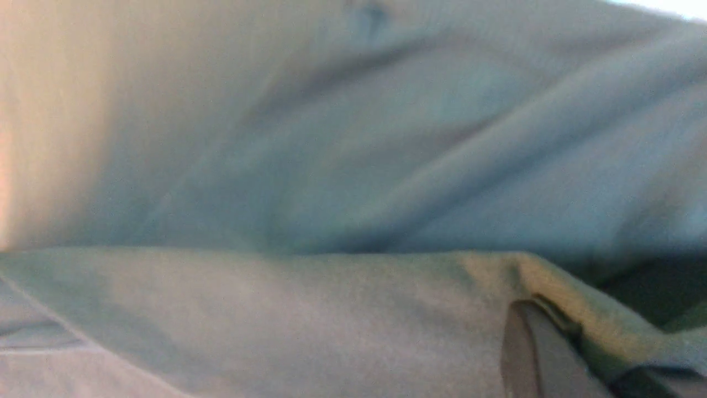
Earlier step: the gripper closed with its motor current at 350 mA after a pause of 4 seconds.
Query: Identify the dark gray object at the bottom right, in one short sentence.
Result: It looks like a finger of the gripper, though it is only partly in view.
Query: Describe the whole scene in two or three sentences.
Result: The view is a blurry close-up filled almost entirely by soft material in muted blue-green and grayish-tan tones. The upper part has diagonal creases, and a folded edge runs across the lower part. A dark gray object pokes in at the bottom right, and a bright patch shows in the top right corner.
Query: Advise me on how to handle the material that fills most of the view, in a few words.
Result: Pinch a fold gently and lift slowly.
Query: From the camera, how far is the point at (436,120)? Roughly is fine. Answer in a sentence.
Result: The distance between the camera and the point at (436,120) comes out to 0.21 meters.
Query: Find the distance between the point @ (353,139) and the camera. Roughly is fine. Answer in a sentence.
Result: The camera sees the point @ (353,139) at a depth of 0.23 meters.
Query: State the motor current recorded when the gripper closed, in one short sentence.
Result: The motor current was 350 mA.
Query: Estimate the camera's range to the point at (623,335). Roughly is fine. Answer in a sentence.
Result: The distance between the lens and the point at (623,335) is 0.09 meters.
